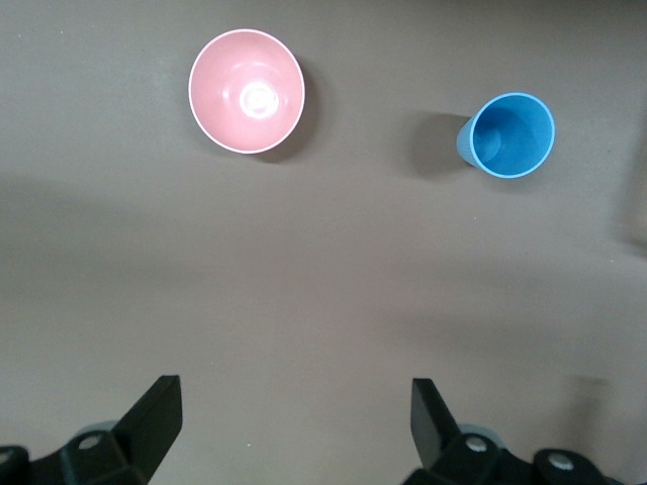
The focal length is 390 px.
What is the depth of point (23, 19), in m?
0.501
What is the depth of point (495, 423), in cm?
55.9
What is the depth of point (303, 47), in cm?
48.4
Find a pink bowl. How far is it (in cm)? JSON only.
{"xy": [246, 81], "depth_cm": 49.1}
